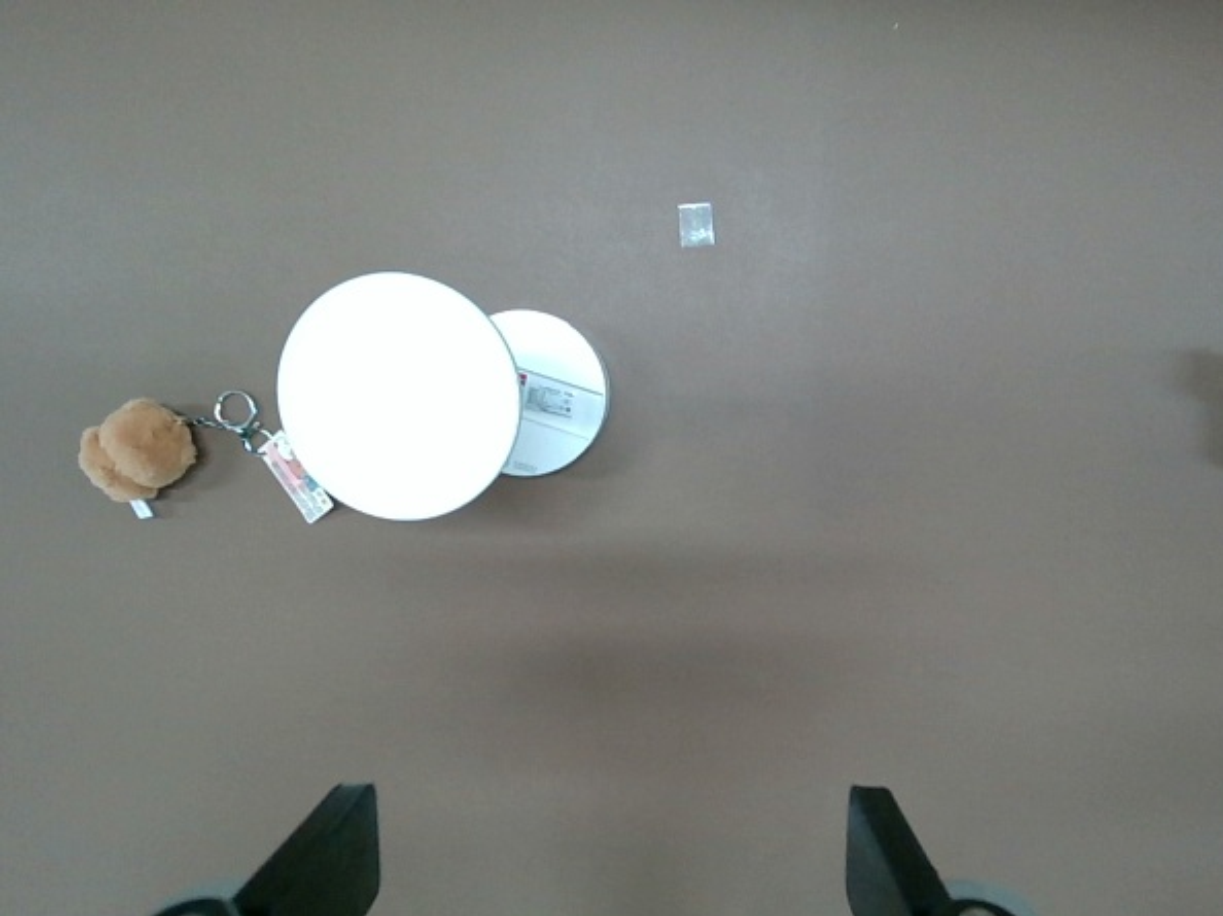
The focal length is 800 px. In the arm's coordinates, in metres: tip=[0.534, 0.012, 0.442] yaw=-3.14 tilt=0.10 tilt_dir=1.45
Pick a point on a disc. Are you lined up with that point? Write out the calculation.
Disc: at (402, 398)
Going straight down, the gripper lands at: (659, 474)
Offset right in the image ≈ -0.114 m
Offset up in the image ≈ 0.072 m
Image right, in the arm's axes = (cos(yaw), sin(yaw)) = (cos(-3.14), sin(-3.14)) = (-1.000, -0.002)
Image up, in the arm's axes = (-sin(yaw), cos(yaw)) = (0.002, -1.000)
Move = offset right × image right + offset up × image up = -0.114 × (-1.000, -0.002) + 0.072 × (0.002, -1.000) = (0.114, -0.072) m
New position = tip + move = (0.534, 0.012) + (0.114, -0.072) = (0.648, -0.060) m
Length of the move = √(0.114² + (-0.072)²) = 0.135 m
Lined up (within 0.02 m)? 0.135 ≥ 0.02, so no
